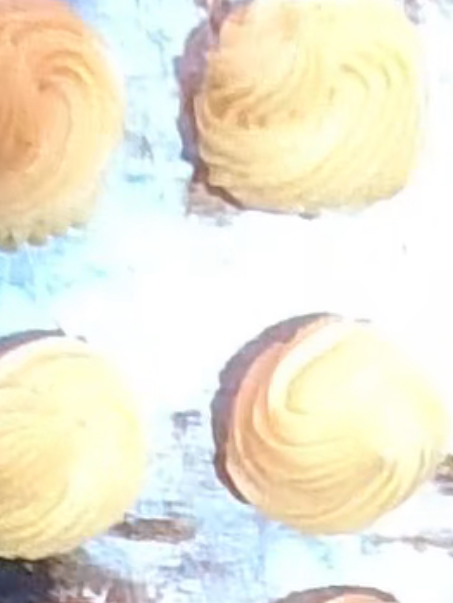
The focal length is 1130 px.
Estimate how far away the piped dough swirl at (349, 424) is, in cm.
20.3
